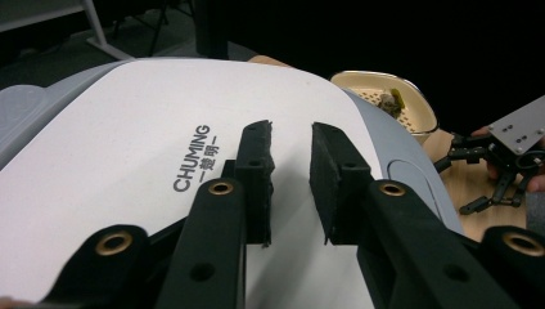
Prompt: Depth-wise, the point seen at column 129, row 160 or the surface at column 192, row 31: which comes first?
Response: point seen at column 129, row 160

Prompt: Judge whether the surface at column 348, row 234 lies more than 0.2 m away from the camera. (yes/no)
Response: no

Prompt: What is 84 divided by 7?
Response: 12

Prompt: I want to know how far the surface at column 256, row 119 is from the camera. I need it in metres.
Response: 0.143

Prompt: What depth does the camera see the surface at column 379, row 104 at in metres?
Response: 0.406

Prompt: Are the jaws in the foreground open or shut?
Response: Open, with a gap

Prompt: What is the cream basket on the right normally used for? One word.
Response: Storage

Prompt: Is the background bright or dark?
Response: Mostly dark

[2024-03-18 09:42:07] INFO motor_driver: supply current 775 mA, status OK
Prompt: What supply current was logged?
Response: The logged supply current was 775 mA.

